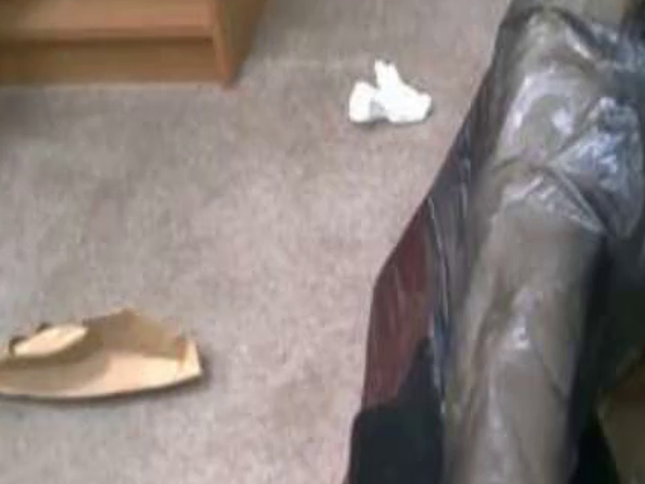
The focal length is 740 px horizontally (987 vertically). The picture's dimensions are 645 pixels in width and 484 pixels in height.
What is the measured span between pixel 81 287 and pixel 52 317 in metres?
0.042

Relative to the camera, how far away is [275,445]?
0.703 metres

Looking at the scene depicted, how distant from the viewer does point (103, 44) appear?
112.5cm

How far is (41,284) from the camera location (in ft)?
2.947

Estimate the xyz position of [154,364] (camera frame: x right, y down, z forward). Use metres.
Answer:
(-0.167, 0.094, 0.761)

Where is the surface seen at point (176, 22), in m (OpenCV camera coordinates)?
(-0.198, -0.224, 1.090)

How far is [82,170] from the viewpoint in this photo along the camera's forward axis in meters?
1.024

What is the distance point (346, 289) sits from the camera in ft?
2.675

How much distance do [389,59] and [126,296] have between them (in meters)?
0.457

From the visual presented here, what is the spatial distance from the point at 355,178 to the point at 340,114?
11.6 centimetres

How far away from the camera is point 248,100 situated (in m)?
1.078

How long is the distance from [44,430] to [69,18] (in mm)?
531

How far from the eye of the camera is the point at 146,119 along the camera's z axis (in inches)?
42.57

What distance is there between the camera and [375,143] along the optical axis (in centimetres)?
97.3

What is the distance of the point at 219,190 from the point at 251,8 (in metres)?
0.310

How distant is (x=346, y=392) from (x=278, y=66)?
509mm

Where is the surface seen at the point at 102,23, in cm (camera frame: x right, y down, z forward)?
(-30.4, -22.5, 111.3)

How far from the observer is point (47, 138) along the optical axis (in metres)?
1.078
